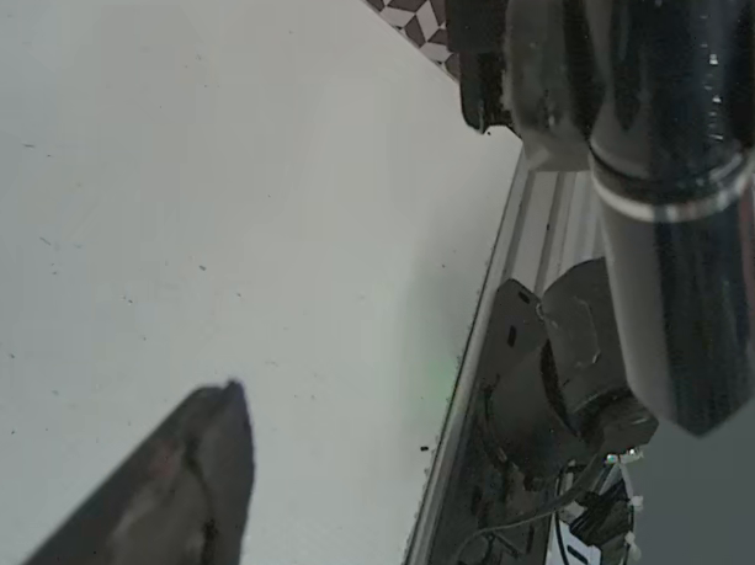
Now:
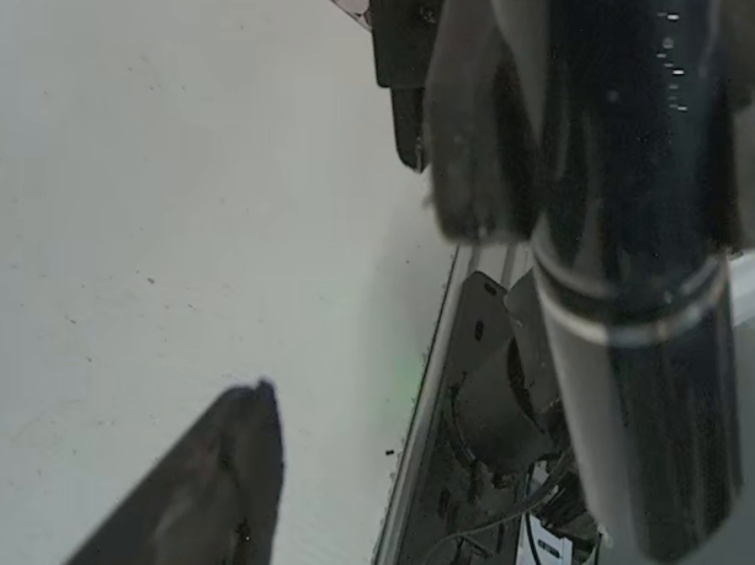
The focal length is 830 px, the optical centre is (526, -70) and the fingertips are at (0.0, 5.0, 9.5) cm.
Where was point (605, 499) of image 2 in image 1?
[651, 363]
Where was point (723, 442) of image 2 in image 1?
[746, 322]
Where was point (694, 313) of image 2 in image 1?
[721, 199]
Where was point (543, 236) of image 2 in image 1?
[605, 118]
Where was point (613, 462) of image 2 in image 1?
[659, 323]
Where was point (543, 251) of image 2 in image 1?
[602, 142]
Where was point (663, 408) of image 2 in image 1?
[694, 277]
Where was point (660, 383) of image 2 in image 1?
[692, 255]
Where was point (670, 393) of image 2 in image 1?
[700, 265]
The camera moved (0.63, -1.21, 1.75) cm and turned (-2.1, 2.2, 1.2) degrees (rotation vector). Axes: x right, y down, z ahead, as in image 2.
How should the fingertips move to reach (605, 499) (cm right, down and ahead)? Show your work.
Match in image 1: (651, 363)
Lens distortion: small
With the camera's turn undone = (651, 363) rotated by (2.1, -2.2, -1.2) degrees = (625, 321)
Shift in y = 321 - 499 = -178 px
Pixels from centre = 321 - (-70) = 391 px
Depth = (focal length · move down - pixels from centre · move ahead) / shift = (830 · (-1.21) - 391 · 1.75) / (-178) = (-1004.3 - 684.25) / (-178) = -1688.55 / (-178) = 9.5 cm
Right of the camera ≈ 0.9 cm
Down from the camera ≈ 6.1 cm
Offset = (right, down, depth) - fingertips = (0.9, 6.1, 9.5) - (0.0, 5.0, 9.5) = (0.9, 1.1, 0.0) cm
If I closed now, would that point be between the fingertips? yes
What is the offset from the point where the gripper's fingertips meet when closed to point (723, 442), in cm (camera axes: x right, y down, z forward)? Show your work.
Match in image 1: (746, 322)
Lens distortion: small
With the camera's turn undone = (746, 322) rotated by (2.1, -2.2, -1.2) degrees = (717, 278)
Shift in y = 278 - 442 = -164 px
Pixels from centre = 278 - (-70) = 348 px
Depth = (focal length · move down - pixels from centre · move ahead) / shift = (830 · (-1.21) - 348 · 1.75) / (-164) = (-1004.3 - 609) / (-164) = -1613.3 / (-164) = 9.8 cm
Right of the camera ≈ 2.3 cm
Down from the camera ≈ 5.7 cm
Offset = (right, down, depth) - fingertips = (2.3, 5.7, 9.8) - (0.0, 5.0, 9.5) = (2.3, 0.7, 0.3) cm
If I closed now, would that point be between the fingertips? maybe
